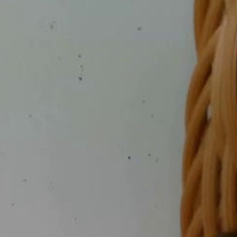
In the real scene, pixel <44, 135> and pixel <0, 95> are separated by 0.02 m, point to point.
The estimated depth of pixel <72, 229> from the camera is 0.22 m.
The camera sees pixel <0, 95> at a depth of 0.20 m.
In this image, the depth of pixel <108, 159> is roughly 0.22 m.
